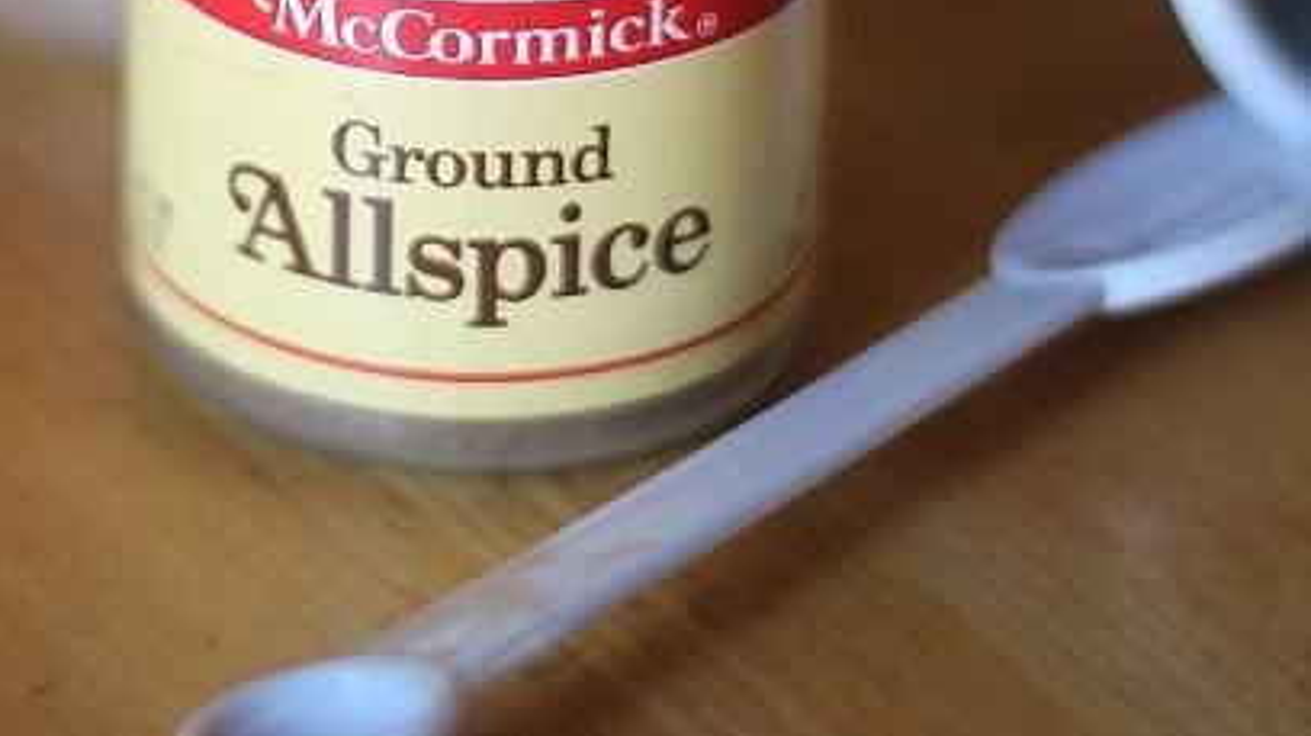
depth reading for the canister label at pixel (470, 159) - 12.7 inches.
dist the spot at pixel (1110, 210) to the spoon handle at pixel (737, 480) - 1.6 inches.
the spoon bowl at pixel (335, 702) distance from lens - 12.2 inches.
